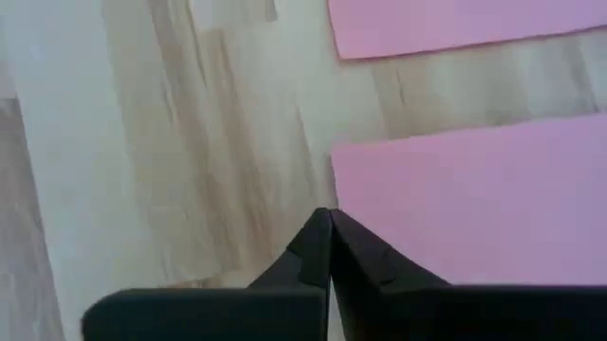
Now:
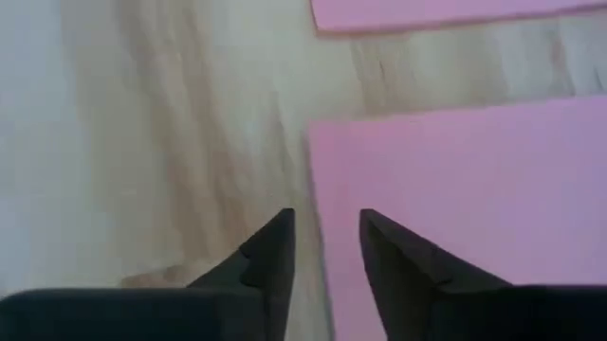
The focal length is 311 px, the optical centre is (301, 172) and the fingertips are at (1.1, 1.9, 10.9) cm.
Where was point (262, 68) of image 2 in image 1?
[288, 95]
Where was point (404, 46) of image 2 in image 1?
[424, 70]
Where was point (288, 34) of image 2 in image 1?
[313, 63]
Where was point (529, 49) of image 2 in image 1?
[550, 68]
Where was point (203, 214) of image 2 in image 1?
[234, 228]
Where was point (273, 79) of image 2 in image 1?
[297, 105]
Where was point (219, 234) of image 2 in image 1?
[248, 247]
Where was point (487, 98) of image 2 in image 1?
[505, 117]
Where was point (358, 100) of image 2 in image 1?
[379, 123]
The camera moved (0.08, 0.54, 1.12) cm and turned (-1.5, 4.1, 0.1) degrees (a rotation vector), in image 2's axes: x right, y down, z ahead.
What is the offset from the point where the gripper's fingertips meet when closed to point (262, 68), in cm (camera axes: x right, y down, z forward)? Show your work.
Match in image 1: (288, 95)
Lens distortion: small
With the camera's turn undone = (288, 95) rotated by (1.5, -4.1, -0.1) degrees = (265, 86)
Disparity in y = 86 - 68 = 18 px
Pixels from centre = 86 - 172 = -86 px
Depth = (focal length × move down - pixels from centre × move ahead) / disparity = (311 × 0.54 - (-86) × 1.12) / 18 = (167.94 - (-96.32)) / 18 = 264.26 / 18 = 14.7 cm
Right of the camera = (x - centre x) × depth / focal length = (262 - 301) × 14.7 / 311 = -1.8 cm
Down from the camera = (y - centre y) × depth / focal length = (68 - 172) × 14.7 / 311 = -4.9 cm
Offset = (right, down, depth) - fingertips = (-1.8, -4.9, 14.7) - (1.1, 1.9, 10.9) = (-2.9, -6.8, 3.8) cm
Between the fingers? no
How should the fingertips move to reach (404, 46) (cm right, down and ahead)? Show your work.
Match in image 1: (424, 70)
Lens distortion: small
With the camera's turn undone = (424, 70) rotated by (1.5, -4.1, -0.1) degrees = (400, 63)
Disparity in y = 63 - 46 = 17 px
Pixels from centre = 63 - 172 = -109 px
Depth = (focal length × move down - pixels from centre × move ahead) / disparity = (311 × 0.54 - (-109) × 1.12) / 17 = (167.94 - (-122.08)) / 17 = 290.02 / 17 = 17.1 cm
Right of the camera = (x - centre x) × depth / focal length = (404 - 301) × 17.1 / 311 = 5.7 cm
Down from the camera = (y - centre y) × depth / focal length = (46 - 172) × 17.1 / 311 = -6.9 cm
Offset = (right, down, depth) - fingertips = (5.7, -6.9, 17.1) - (1.1, 1.9, 10.9) = (4.6, -8.8, 6.2) cm
Between the fingers? no
